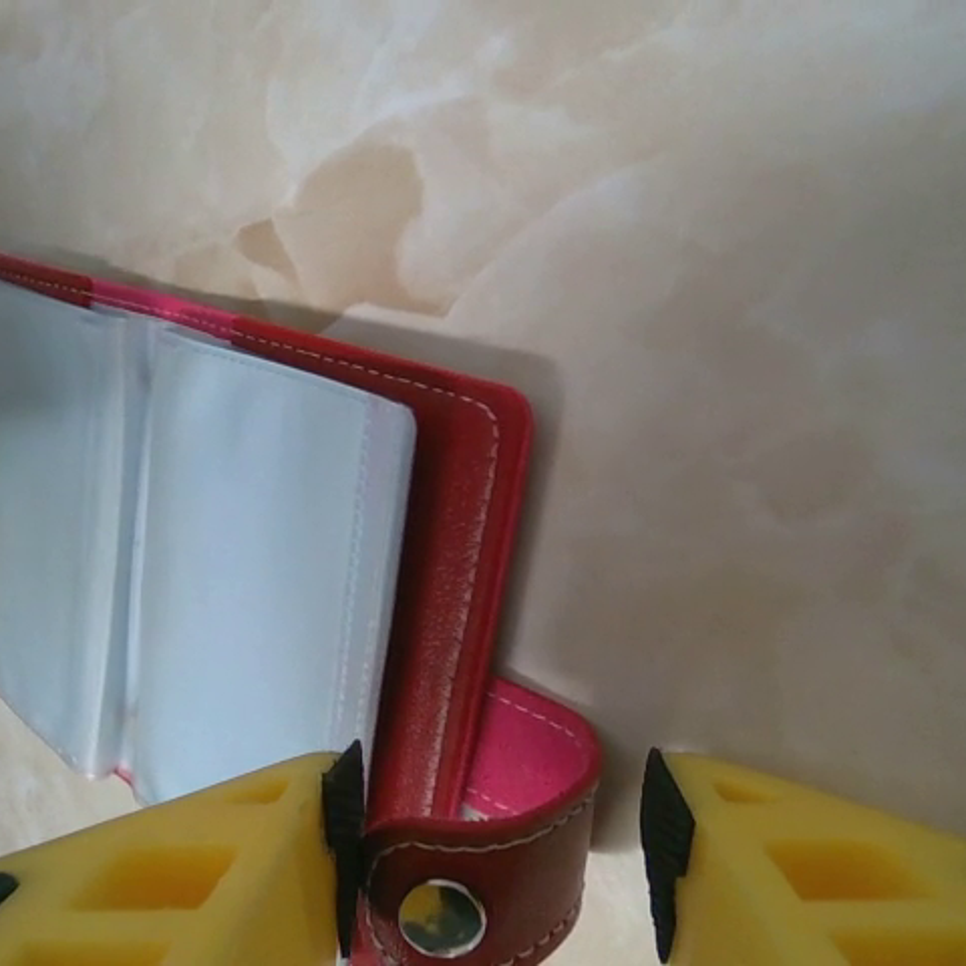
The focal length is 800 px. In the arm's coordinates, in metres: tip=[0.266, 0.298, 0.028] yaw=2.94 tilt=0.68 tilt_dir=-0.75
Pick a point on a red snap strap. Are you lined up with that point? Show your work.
Red snap strap: at (459, 886)
Where the gripper would land if lowered straight down: (502, 790)
Gap right in the picture: about 0.001 m
Gap up in the picture: about -0.006 m
Picture right, in the arm's axes = (cos(yaw), sin(yaw)) = (cos(2.94), sin(2.94)) = (-0.980, 0.200)
Picture up, in the arm's axes = (-sin(yaw), cos(yaw)) = (-0.200, -0.980)
Move = gap right * picture right + gap up * picture up = 0.001 * (-0.980, 0.200) + (-0.006) * (-0.200, -0.980) = (0.000, 0.006) m
Target = tip + move = (0.266, 0.298) + (0.000, 0.006) = (0.266, 0.304) m
Distance to move = sqrt(0.000^2 + 0.006^2) = 0.006 m
Lined up (within 0.02 m)? 0.006 < 0.02, so yes
